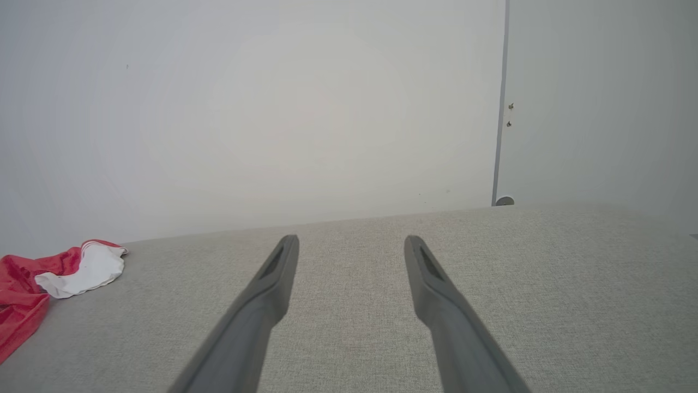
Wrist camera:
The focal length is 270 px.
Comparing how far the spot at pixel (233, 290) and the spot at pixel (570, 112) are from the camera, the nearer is the spot at pixel (233, 290).
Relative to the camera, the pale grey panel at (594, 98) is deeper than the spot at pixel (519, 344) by 32.6 centimeters.
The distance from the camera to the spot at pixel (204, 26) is 51.2 centimeters.
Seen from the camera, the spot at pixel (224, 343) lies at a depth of 6.4 centimeters.
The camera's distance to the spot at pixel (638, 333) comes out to 20.8 centimeters.
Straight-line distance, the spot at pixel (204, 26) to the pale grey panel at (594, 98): 79.9 centimeters.
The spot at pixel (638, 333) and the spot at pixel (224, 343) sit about 31.4 centimeters from each other.
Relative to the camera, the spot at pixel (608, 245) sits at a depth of 31.0 centimeters.
